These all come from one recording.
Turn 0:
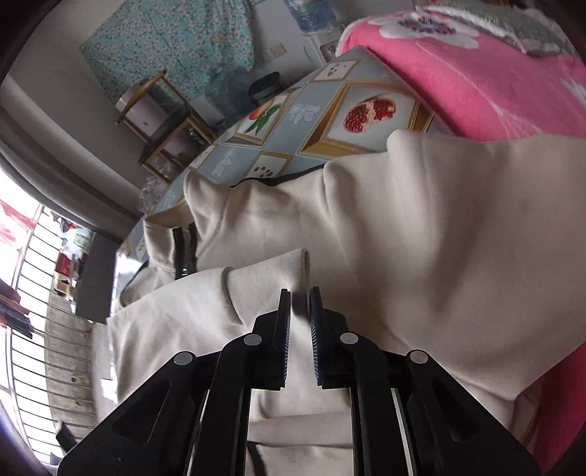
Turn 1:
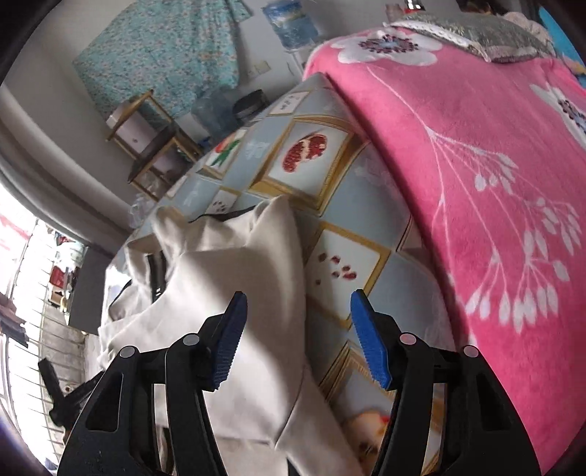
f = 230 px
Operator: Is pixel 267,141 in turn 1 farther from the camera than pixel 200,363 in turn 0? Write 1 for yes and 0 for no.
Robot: 1
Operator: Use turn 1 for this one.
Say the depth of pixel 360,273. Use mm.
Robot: 145
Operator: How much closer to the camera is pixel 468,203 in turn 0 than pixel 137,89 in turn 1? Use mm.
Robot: 954
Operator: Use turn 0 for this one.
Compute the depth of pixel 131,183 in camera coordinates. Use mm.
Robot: 1161
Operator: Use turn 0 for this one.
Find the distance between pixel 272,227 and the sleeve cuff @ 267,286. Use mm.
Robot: 71
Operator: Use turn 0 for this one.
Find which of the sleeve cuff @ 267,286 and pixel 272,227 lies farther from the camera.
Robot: pixel 272,227
